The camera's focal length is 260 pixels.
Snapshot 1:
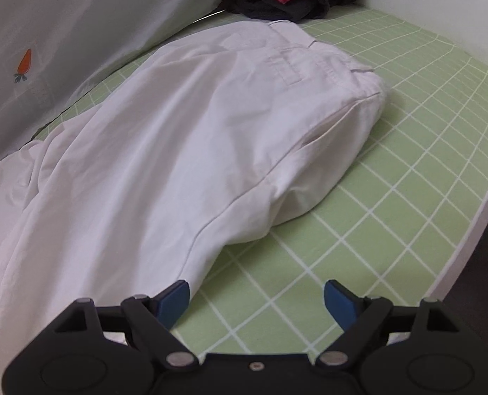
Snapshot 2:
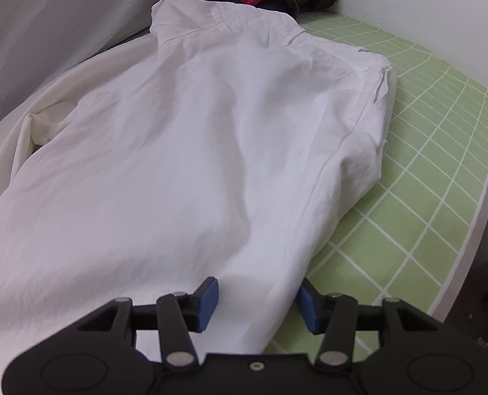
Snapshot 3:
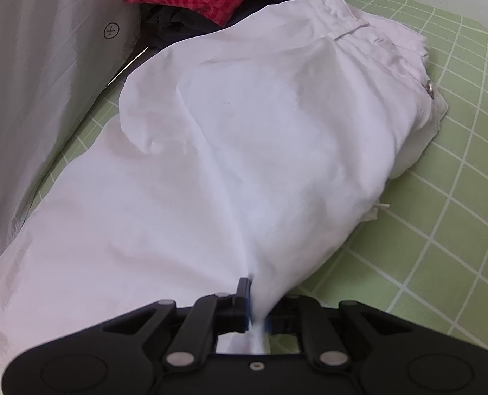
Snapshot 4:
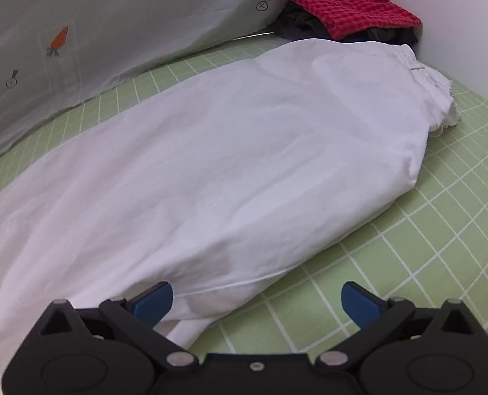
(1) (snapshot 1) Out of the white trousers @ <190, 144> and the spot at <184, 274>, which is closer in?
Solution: spot at <184, 274>
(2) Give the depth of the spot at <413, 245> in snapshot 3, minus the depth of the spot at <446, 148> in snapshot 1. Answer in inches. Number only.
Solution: -3.5
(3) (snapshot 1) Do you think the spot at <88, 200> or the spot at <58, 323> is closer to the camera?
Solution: spot at <58, 323>
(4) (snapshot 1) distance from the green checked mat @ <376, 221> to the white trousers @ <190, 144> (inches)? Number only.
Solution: 7.5
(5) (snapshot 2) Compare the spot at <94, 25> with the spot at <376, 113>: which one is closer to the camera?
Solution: spot at <376, 113>
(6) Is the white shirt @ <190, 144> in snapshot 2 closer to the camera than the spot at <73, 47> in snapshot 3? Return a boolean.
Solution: true
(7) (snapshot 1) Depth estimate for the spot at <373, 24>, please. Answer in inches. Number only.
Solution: 16.6
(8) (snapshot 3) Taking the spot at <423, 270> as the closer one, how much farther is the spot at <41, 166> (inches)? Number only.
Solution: 8.0
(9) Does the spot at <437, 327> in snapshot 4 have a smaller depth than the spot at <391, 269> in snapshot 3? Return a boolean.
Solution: true
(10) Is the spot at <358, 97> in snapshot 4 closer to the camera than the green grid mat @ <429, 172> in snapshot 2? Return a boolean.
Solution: false
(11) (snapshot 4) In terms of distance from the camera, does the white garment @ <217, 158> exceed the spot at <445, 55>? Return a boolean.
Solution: false
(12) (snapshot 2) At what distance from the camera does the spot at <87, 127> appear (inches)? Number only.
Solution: 10.0
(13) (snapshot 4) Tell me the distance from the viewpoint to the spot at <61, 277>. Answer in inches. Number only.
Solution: 7.3
